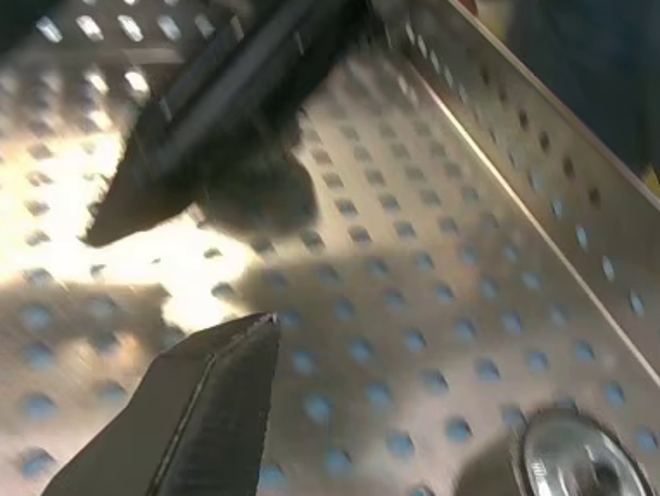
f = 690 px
Q: Depth-wise, point (456, 12) or point (45, 228): which comes first?
A: Point (45, 228)
Q: Looking at this photo, is point (569, 374) farther from the camera than point (220, 339)? Yes or no?
A: Yes
Q: depth of point (598, 426)
(in cm)
A: 14.4 cm
Q: Which is nearer in depth, point (631, 14) or point (126, 254)?
A: Point (126, 254)
Q: how far is it point (598, 426) to point (45, 228)
(in cm)
A: 15.8 cm
